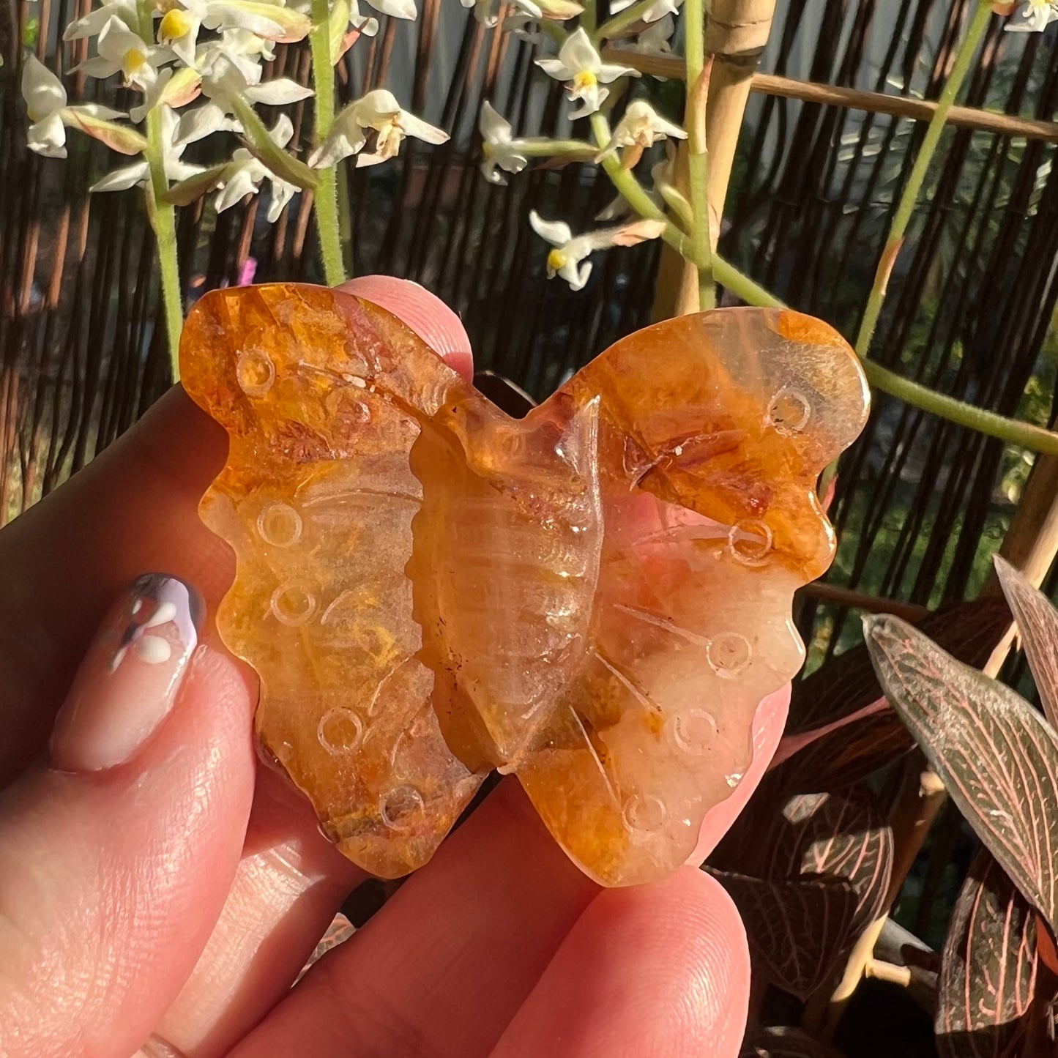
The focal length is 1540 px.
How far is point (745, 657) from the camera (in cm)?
11.5
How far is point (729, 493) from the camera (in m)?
0.114
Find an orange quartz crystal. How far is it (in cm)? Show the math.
Pixel: (514, 564)
Edges: (207, 522), (816, 575)
Apparent size = sqrt((816 - 207)^2 + (575 - 522)^2) = 611 px
Real size ≈ 4.6 cm
Depth = focal length * real size / apparent size = 1540 * 4.6 / 611 = 11.6 cm
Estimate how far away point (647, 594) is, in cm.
11.7
